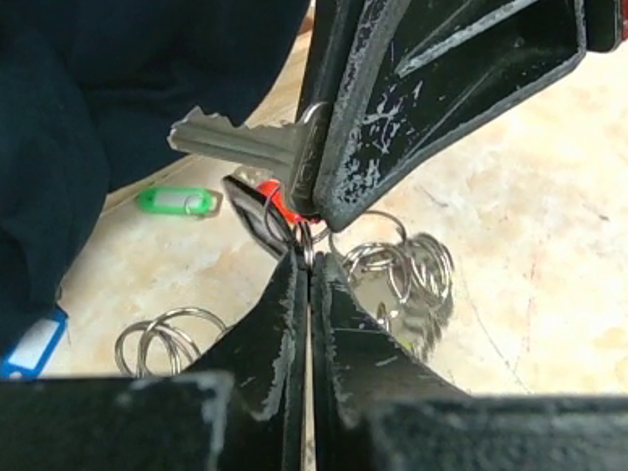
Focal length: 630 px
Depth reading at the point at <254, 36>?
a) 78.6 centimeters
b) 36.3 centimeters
b)
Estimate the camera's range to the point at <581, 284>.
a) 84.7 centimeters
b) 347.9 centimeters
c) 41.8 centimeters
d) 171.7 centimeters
c)
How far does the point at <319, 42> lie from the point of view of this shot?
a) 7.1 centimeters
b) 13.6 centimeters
b)
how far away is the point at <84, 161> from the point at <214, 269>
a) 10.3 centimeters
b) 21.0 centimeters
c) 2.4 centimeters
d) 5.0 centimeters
a)
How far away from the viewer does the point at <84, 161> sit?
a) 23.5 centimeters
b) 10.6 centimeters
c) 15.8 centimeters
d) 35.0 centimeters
d)
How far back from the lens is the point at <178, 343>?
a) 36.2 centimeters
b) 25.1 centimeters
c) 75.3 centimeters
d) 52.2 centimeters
a)
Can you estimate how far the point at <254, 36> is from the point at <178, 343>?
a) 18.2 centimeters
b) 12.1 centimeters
a)
